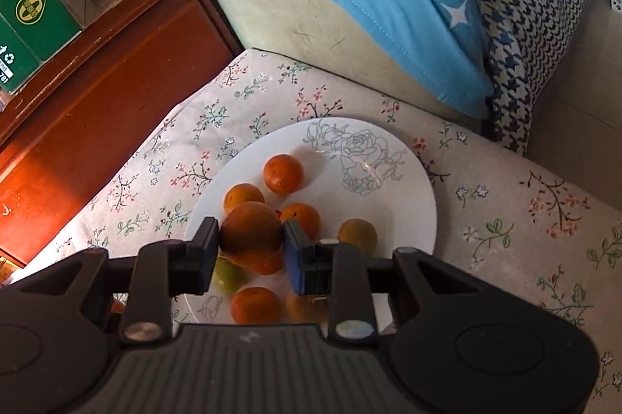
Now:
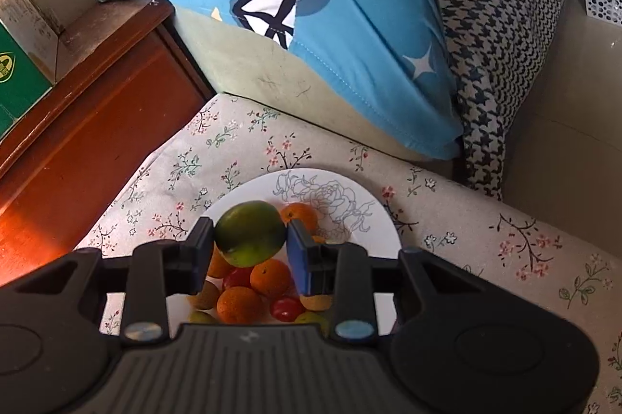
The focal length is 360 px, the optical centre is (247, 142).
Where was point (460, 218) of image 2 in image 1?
[492, 172]
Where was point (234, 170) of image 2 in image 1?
[262, 121]
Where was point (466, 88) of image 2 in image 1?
[497, 50]
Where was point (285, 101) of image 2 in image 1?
[317, 54]
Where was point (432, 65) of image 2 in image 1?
[467, 17]
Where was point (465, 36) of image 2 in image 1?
[497, 2]
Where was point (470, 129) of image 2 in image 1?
[500, 92]
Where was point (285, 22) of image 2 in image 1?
out of view
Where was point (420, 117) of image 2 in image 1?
[454, 68]
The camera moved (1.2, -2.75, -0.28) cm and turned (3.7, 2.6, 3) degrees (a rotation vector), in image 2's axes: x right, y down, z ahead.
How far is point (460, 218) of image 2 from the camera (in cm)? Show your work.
In image 1: (492, 172)
Lens distortion: too large to triangulate
Depth by eye: about 21.8 cm
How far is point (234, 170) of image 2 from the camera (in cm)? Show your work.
In image 1: (262, 121)
Lens distortion: small
With the camera's turn undone = (262, 121) rotated by (-3.7, -2.6, -3) degrees = (245, 144)
Shift in y = 144 - 170 = -26 px
Pixels from centre = 144 - 142 = 2 px
Depth = (focal length * move down - pixels from centre * move ahead) / shift = (360 * (-2.75) - 2 * (-0.28)) / (-26) = (-990 - (-0.56)) / (-26) = -989.44 / (-26) = 38.1 cm
